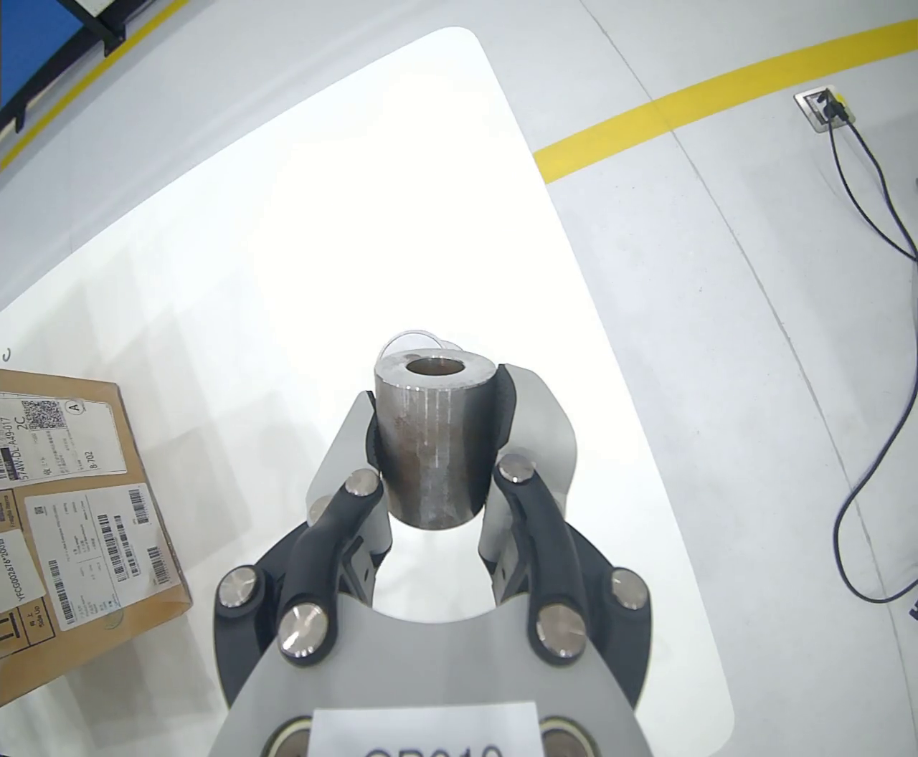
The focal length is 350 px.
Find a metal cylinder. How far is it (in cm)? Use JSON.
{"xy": [434, 398], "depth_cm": 9.2}
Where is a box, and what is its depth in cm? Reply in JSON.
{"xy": [90, 571], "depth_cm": 25.0}
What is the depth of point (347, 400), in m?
0.277
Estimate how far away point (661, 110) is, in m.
0.751
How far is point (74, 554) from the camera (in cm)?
24.4
